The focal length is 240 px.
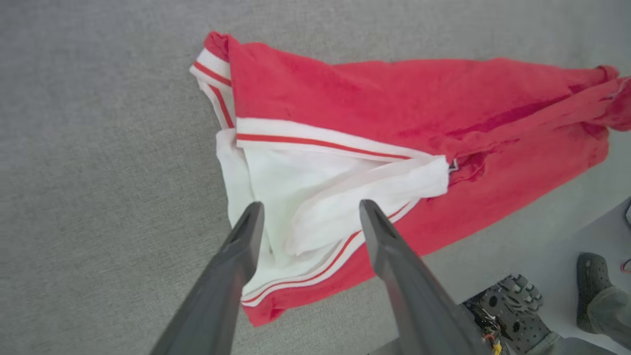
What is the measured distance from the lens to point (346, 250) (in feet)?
0.670

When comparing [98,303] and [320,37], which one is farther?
[320,37]

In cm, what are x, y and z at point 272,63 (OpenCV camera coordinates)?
(-2.9, -7.8, 17.3)

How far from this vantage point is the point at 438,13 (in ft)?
0.839

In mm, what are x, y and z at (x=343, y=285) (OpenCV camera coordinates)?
(27, 101, 212)

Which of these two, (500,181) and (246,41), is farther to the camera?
(500,181)

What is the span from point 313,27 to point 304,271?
0.690ft

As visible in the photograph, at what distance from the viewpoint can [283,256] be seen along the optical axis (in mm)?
185

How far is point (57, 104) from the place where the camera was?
0.523 feet

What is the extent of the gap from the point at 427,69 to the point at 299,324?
0.262 m

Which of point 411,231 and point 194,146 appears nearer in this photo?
point 194,146

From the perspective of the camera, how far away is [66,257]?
15.8 centimetres

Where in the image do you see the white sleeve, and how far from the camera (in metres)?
(315, 187), 0.187 metres

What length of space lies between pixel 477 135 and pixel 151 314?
0.324m

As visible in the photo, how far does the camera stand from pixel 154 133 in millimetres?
175

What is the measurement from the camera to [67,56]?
0.525 ft

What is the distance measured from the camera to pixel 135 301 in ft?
0.557

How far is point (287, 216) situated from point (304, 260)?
42 mm
